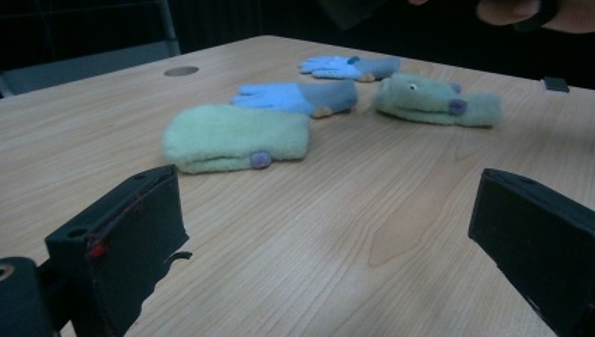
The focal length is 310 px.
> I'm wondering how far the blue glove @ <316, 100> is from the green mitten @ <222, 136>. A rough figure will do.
approximately 12 centimetres
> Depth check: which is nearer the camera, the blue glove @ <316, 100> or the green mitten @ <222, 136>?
the green mitten
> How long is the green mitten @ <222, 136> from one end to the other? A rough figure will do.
approximately 11 centimetres
